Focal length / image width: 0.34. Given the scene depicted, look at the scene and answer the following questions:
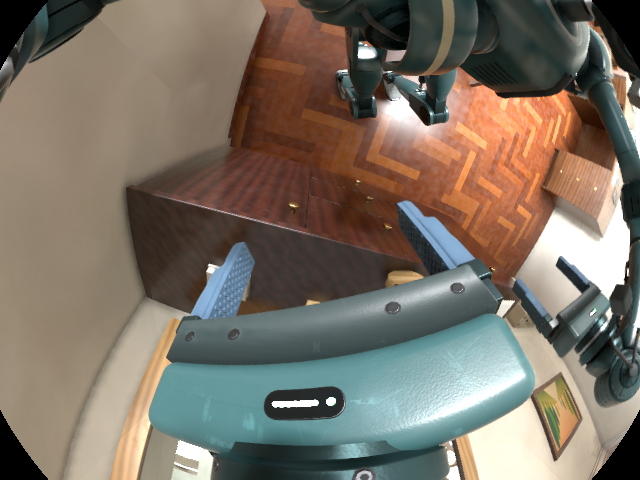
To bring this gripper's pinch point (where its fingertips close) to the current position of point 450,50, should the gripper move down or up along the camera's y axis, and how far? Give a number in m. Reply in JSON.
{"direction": "up", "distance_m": 0.175}

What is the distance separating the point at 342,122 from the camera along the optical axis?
1184 millimetres

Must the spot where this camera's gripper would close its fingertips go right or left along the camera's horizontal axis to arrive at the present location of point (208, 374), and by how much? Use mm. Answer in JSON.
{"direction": "left", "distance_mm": 33}

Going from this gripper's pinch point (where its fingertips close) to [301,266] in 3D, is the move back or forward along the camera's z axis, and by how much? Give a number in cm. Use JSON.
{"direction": "forward", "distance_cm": 42.0}

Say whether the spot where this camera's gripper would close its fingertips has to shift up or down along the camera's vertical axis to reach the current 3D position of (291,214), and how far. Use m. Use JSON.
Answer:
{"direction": "up", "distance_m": 0.068}

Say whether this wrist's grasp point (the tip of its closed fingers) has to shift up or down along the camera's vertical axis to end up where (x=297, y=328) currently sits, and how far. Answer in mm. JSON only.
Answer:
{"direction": "down", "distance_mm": 30}

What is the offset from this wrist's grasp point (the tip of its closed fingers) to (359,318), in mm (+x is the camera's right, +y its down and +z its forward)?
(10, 26, -95)

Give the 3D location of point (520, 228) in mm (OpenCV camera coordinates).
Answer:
(2053, -118, 1567)

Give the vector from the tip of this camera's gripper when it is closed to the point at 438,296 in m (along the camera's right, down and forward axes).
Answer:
(0.033, 0.020, -0.098)

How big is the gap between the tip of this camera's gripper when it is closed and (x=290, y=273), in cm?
45.0

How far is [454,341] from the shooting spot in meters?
0.04

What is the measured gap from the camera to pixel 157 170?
0.58 metres

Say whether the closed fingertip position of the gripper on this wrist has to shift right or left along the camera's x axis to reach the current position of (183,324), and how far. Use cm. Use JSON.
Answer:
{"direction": "left", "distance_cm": 5.6}

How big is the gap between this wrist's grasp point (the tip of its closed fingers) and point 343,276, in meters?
0.46

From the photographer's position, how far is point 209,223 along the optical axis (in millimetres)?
503

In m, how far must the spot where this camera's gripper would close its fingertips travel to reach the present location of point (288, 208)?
0.50

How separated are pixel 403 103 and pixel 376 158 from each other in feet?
1.35

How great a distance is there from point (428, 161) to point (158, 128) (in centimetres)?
149.9

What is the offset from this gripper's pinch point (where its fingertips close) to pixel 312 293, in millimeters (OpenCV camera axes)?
(-23, 160, 472)

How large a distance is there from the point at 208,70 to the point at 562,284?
10.605 feet
